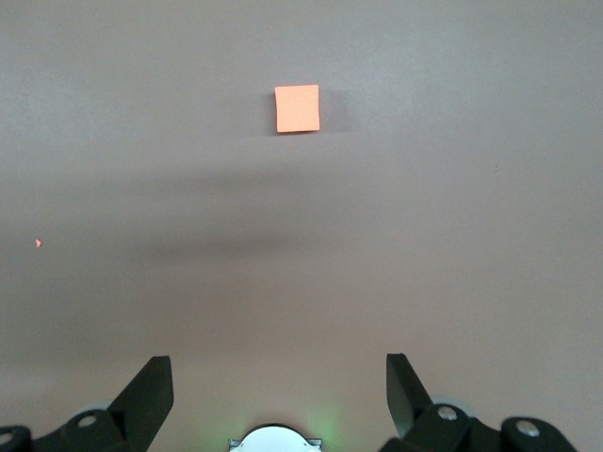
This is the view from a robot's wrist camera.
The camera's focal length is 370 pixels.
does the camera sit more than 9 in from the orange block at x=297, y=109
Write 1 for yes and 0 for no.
1
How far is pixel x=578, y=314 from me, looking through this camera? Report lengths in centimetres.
63.3 cm
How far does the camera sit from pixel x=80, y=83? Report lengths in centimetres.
54.6 cm
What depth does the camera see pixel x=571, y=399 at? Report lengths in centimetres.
68.2 cm
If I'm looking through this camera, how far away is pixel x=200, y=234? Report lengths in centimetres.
60.8 cm
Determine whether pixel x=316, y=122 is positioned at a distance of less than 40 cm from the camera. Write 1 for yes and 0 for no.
0
